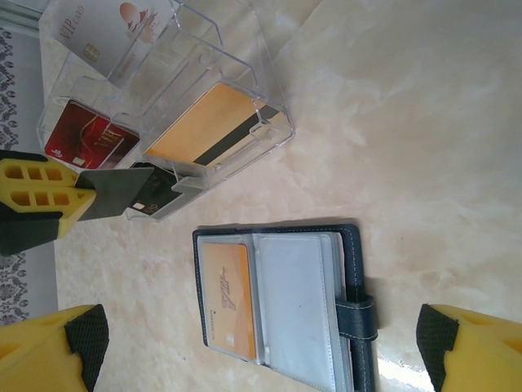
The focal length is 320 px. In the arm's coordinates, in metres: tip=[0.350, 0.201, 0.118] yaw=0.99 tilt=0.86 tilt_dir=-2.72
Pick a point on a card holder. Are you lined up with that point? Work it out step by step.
Card holder: pixel (351, 245)
Spot straight below the gripper: (401, 261)
Gap right in the image ≈ -0.026 m
Gap up in the image ≈ 0.007 m
Image right, in the arm's axes = (cos(yaw), sin(yaw)) = (cos(0.99), sin(0.99)) = (0.549, 0.836)
Image up, in the arm's axes = (-sin(yaw), cos(yaw)) = (-0.836, 0.549)
Move = gap right × image right + gap up × image up = -0.026 × (0.549, 0.836) + 0.007 × (-0.836, 0.549) = (-0.020, -0.018) m
Goal = tip + move = (0.350, 0.201) + (-0.020, -0.018) = (0.330, 0.183) m
Length of the move = √((-0.020)² + (-0.018)²) = 0.027 m
Lined up (within 0.02 m)? 0.027 ≥ 0.02, so no
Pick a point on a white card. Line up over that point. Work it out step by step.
White card: pixel (106, 28)
Spot straight below the gripper: (401, 261)
Gap right in the image ≈ -0.145 m
Gap up in the image ≈ 0.139 m
Image right, in the arm's axes = (cos(yaw), sin(yaw)) = (cos(0.99), sin(0.99)) = (0.549, 0.836)
Image up, in the arm's axes = (-sin(yaw), cos(yaw)) = (-0.836, 0.549)
Move = gap right × image right + gap up × image up = -0.145 × (0.549, 0.836) + 0.139 × (-0.836, 0.549) = (-0.196, -0.045) m
Goal = tip + move = (0.350, 0.201) + (-0.196, -0.045) = (0.154, 0.156) m
Length of the move = √((-0.196)² + (-0.045)²) = 0.201 m
Lined up before moving (within 0.02 m)? 0.201 ≥ 0.02, so no
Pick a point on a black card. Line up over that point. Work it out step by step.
Black card: pixel (122, 192)
Spot straight below the gripper: (401, 261)
Gap right in the image ≈ -0.197 m
Gap up in the image ≈ 0.038 m
Image right, in the arm's axes = (cos(yaw), sin(yaw)) = (cos(0.99), sin(0.99)) = (0.549, 0.836)
Image up, in the arm's axes = (-sin(yaw), cos(yaw)) = (-0.836, 0.549)
Move = gap right × image right + gap up × image up = -0.197 × (0.549, 0.836) + 0.038 × (-0.836, 0.549) = (-0.140, -0.144) m
Goal = tip + move = (0.350, 0.201) + (-0.140, -0.144) = (0.210, 0.057) m
Length of the move = √((-0.140)² + (-0.144)²) = 0.201 m
Lined up before moving (within 0.02 m)? 0.201 ≥ 0.02, so no
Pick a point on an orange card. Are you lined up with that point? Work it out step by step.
Orange card: pixel (227, 298)
Spot straight below the gripper: (401, 261)
Gap right in the image ≈ -0.130 m
Gap up in the image ≈ -0.046 m
Image right, in the arm's axes = (cos(yaw), sin(yaw)) = (cos(0.99), sin(0.99)) = (0.549, 0.836)
Image up, in the arm's axes = (-sin(yaw), cos(yaw)) = (-0.836, 0.549)
Move = gap right × image right + gap up × image up = -0.130 × (0.549, 0.836) + (-0.046) × (-0.836, 0.549) = (-0.033, -0.134) m
Goal = tip + move = (0.350, 0.201) + (-0.033, -0.134) = (0.317, 0.067) m
Length of the move = √((-0.033)² + (-0.134)²) = 0.138 m
Lined up (within 0.02 m)? 0.138 ≥ 0.02, so no
